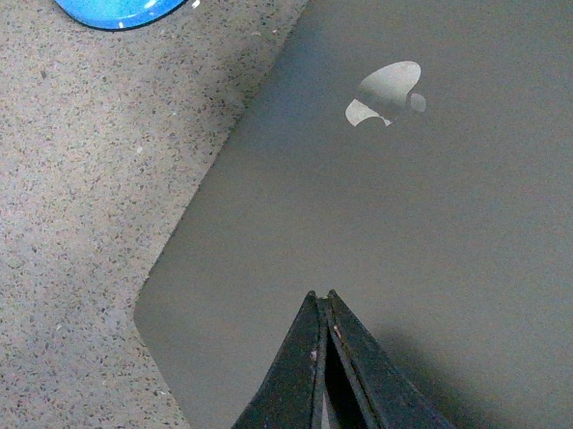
Q1. Tell me the distance between the camera and the spot at pixel <404, 404>.
[1] 6.4 cm
[2] 63.1 cm
[3] 13.7 cm
[4] 29.4 cm
A1. 1

Q2. Could you estimate how far the spot at pixel <239, 181> is from the camera?
[1] 10.9 cm
[2] 46.2 cm
[3] 95.3 cm
[4] 22.4 cm
A2. 4

Q3. Farther one, the spot at pixel <198, 307> or the spot at pixel <56, 108>?
[1] the spot at pixel <198, 307>
[2] the spot at pixel <56, 108>
A3. 2

